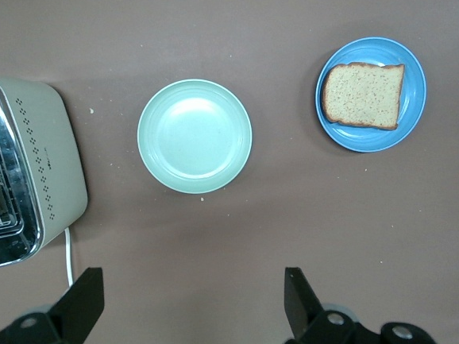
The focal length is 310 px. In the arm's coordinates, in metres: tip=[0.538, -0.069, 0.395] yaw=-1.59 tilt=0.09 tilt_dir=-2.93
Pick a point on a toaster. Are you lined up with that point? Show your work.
Toaster: at (22, 191)
Going straight down, the gripper lands at: (204, 154)
Gap right in the picture ~ -0.224 m
Gap up in the picture ~ -0.013 m
Picture right, in the arm's axes = (cos(yaw), sin(yaw)) = (cos(-1.59), sin(-1.59)) = (-0.019, -1.000)
Picture up, in the arm's axes = (-sin(yaw), cos(yaw)) = (1.000, -0.019)
Move = gap right * picture right + gap up * picture up = -0.224 * (-0.019, -1.000) + (-0.013) * (1.000, -0.019) = (-0.009, 0.224) m
New position = tip + move = (0.538, -0.069) + (-0.009, 0.224) = (0.529, 0.155) m
Distance to move = sqrt((-0.009)**2 + 0.224**2) = 0.224 m
Lined up (within 0.02 m)? 0.224 >= 0.02, so no
